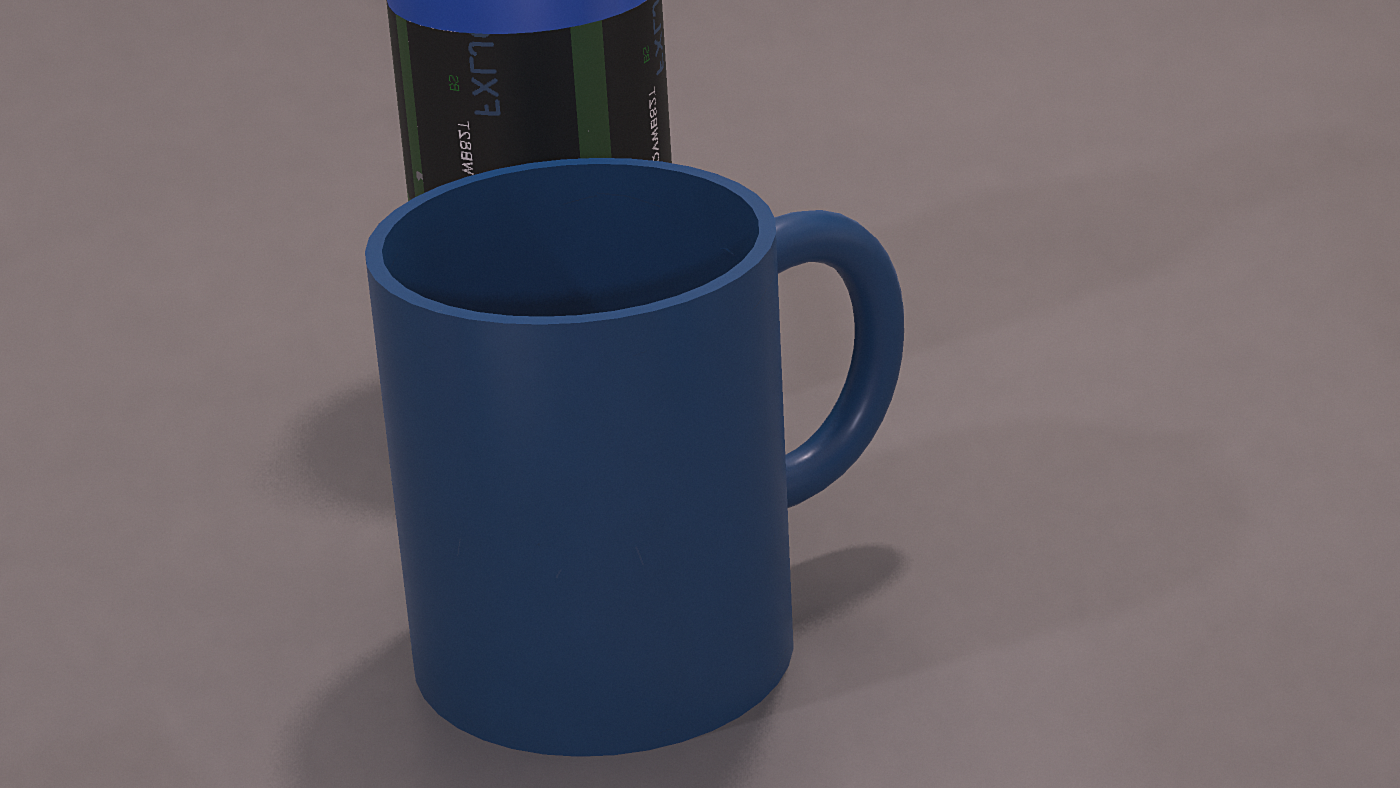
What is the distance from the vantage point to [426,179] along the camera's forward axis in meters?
0.563

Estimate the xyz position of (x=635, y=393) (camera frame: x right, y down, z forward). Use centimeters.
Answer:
(-1.1, 0.0, 45.1)

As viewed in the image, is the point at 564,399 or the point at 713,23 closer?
the point at 564,399

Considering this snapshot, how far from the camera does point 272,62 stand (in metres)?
0.821

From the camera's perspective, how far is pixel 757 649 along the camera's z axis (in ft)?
1.605

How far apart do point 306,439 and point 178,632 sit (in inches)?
3.18

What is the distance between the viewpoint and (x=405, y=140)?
1.864 feet

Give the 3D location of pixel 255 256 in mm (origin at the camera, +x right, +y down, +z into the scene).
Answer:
(-114, -35, 690)

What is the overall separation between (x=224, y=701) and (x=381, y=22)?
38.7cm

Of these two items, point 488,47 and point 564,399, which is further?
point 488,47

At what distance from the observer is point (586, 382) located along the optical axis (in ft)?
1.469

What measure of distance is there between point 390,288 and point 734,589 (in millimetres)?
82

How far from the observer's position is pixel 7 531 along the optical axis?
567 millimetres

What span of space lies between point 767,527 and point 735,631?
1.9cm

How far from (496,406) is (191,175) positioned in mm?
315

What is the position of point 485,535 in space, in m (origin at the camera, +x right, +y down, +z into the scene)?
(-0.037, 0.024, 0.466)

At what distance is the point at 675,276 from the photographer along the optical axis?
51.0cm

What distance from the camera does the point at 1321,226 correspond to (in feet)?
2.205

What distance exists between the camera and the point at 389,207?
0.714 m

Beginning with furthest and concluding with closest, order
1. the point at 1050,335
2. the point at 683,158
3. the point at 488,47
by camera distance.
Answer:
the point at 683,158, the point at 1050,335, the point at 488,47

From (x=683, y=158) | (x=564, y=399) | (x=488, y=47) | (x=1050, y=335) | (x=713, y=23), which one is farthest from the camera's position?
(x=713, y=23)

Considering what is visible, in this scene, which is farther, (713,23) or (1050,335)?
(713,23)

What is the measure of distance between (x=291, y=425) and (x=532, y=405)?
0.545 ft
